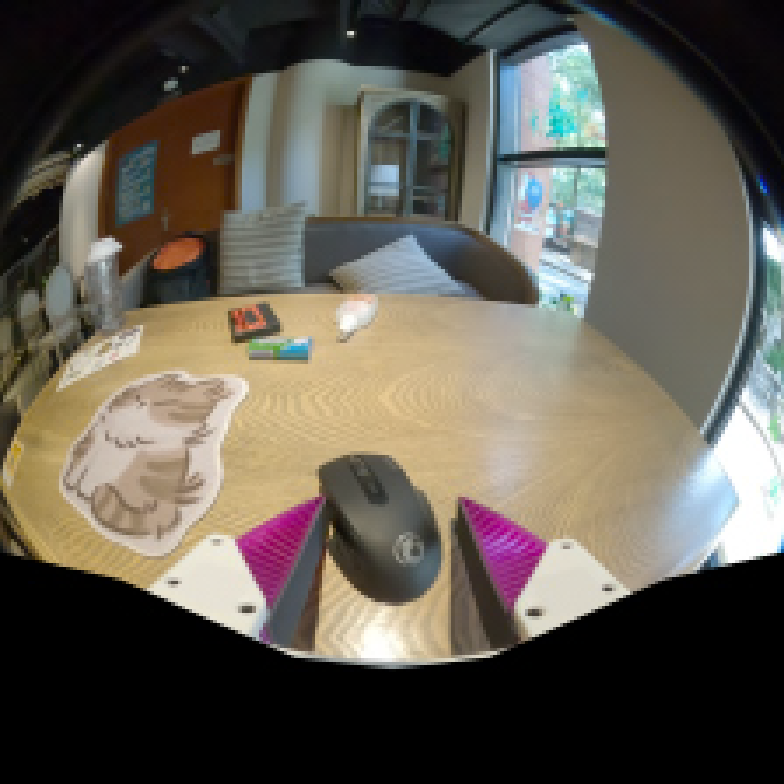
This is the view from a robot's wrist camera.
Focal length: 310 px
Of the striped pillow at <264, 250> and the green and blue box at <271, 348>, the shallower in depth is the green and blue box.
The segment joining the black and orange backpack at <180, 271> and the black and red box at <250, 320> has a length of 38 inches.
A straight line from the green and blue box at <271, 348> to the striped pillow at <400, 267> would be 38 inches long.
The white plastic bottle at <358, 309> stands 1 inch high.
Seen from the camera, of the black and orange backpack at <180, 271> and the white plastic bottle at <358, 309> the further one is the black and orange backpack.
